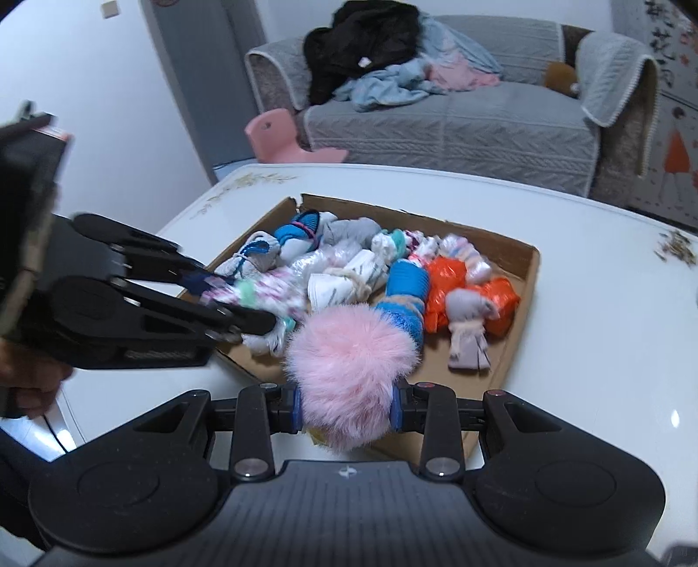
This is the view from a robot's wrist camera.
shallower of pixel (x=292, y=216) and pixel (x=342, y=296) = pixel (x=342, y=296)
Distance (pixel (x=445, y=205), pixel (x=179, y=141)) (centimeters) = 122.5
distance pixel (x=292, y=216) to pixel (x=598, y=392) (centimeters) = 37.3
